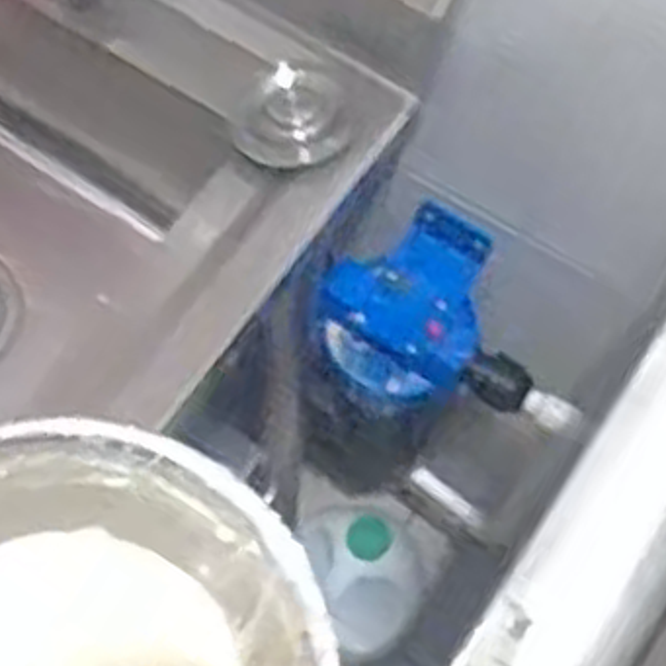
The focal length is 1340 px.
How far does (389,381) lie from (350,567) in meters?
0.22

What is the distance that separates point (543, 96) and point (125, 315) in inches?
12.63

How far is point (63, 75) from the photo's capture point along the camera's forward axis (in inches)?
46.99

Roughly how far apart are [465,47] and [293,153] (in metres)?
0.17

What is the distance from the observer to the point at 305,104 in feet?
2.81

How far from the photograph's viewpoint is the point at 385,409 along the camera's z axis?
1173mm

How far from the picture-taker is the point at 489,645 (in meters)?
0.73

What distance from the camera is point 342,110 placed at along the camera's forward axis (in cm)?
85.9

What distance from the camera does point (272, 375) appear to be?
3.574 ft

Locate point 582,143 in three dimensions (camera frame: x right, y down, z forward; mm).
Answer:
(169, -129, 937)

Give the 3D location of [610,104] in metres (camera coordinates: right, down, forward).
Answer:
(0.177, -0.147, 0.883)

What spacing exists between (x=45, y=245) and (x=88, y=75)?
6.35 inches

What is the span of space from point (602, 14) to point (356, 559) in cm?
61.6

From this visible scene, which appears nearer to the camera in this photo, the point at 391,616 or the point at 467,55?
the point at 467,55

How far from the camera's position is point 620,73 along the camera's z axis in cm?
85.7

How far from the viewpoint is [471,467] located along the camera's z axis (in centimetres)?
150.0

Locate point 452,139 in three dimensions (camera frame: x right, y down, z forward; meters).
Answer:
(0.090, -0.148, 1.045)

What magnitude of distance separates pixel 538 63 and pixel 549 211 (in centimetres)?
14.6

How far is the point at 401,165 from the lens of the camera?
108.3cm
